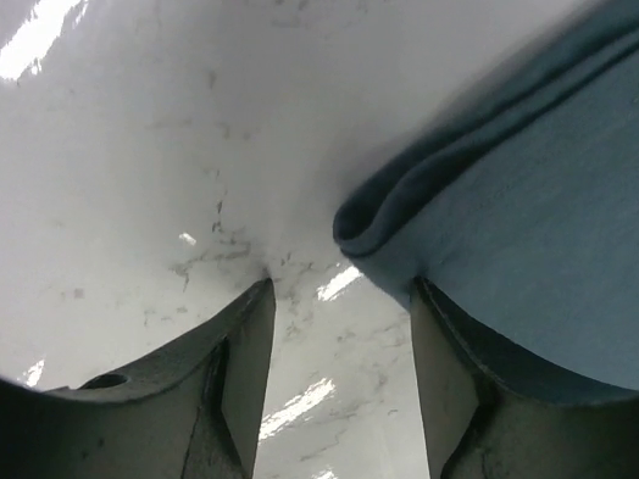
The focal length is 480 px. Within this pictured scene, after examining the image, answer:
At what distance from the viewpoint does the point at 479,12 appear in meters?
0.11

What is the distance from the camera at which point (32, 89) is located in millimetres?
106

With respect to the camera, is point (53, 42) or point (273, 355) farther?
point (273, 355)

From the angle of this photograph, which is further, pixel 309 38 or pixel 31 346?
pixel 31 346

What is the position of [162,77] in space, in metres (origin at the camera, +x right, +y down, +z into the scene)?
(-0.035, -0.036, 0.108)

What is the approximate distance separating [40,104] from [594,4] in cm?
13.2

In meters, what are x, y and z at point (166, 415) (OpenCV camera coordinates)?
(-0.020, 0.022, 0.063)

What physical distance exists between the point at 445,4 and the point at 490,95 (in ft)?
0.09

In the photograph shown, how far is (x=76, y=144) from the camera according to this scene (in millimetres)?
115

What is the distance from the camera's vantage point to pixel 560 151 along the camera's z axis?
0.437 ft

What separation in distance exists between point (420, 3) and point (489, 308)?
0.356ft

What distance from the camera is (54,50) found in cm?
10.2

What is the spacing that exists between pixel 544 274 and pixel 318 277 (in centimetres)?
8.0

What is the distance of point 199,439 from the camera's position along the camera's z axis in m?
0.07

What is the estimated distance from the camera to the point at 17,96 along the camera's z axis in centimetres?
10.7

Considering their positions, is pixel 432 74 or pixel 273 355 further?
pixel 273 355

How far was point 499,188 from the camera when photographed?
13.7cm

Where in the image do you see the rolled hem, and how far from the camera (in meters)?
[534, 218], 0.147 meters
